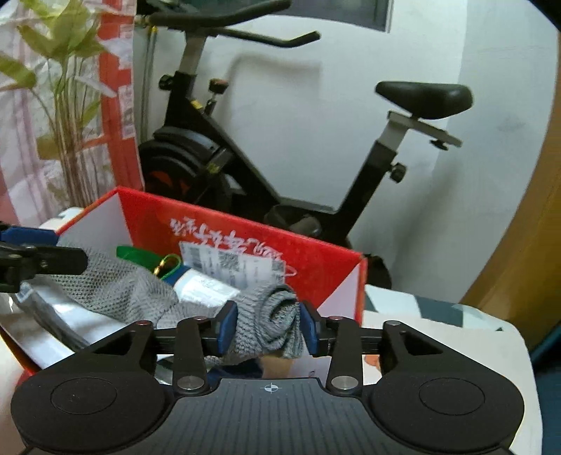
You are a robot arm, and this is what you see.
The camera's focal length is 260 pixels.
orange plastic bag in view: no
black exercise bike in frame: yes
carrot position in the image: no carrot in this image
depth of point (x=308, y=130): 87.1 cm
